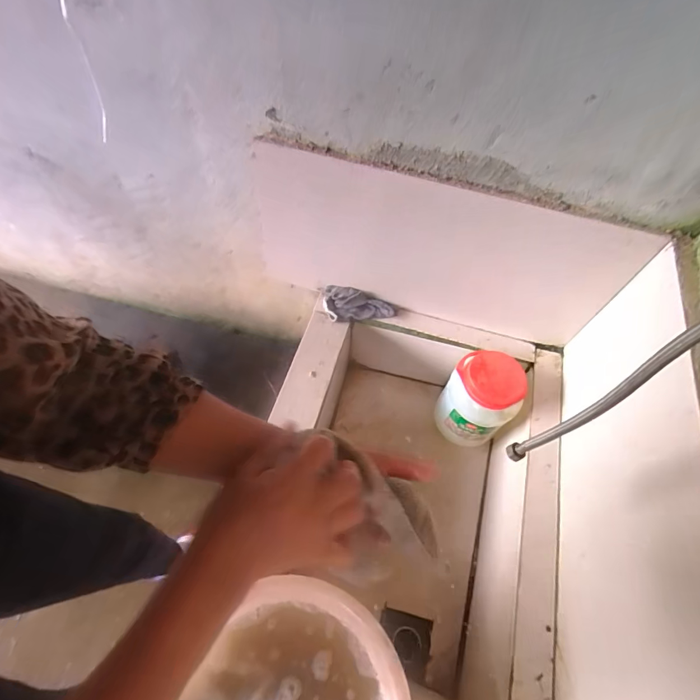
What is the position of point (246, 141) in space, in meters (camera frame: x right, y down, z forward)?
(-0.207, -0.418, 0.823)

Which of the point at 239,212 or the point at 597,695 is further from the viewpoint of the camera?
the point at 239,212

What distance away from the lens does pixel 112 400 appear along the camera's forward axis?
310 mm

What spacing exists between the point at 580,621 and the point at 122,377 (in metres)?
0.838

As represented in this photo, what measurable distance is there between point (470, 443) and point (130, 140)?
1.077 m

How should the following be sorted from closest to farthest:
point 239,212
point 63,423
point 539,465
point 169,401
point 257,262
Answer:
point 63,423 → point 169,401 → point 539,465 → point 239,212 → point 257,262

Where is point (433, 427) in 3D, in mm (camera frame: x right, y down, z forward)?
(240, 223, 1185)

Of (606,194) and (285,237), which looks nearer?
(606,194)

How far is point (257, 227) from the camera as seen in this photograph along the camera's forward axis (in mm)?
1008

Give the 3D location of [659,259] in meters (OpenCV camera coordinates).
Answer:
(0.591, -0.173, 0.782)

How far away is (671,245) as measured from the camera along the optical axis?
0.756 m

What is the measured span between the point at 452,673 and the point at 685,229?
3.268 feet

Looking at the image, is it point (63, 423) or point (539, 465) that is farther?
point (539, 465)

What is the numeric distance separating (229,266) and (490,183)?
71.9 centimetres

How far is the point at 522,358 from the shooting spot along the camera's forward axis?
3.479 ft

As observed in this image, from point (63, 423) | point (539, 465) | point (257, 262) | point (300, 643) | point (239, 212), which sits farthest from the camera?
point (257, 262)

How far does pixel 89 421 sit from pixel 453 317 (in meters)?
0.909

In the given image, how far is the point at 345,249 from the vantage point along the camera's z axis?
3.310 ft

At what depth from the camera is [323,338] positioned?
3.332ft

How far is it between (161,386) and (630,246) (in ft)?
2.833

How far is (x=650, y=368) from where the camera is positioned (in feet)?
1.252

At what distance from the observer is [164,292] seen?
1.317 metres

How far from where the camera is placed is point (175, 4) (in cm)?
64.6
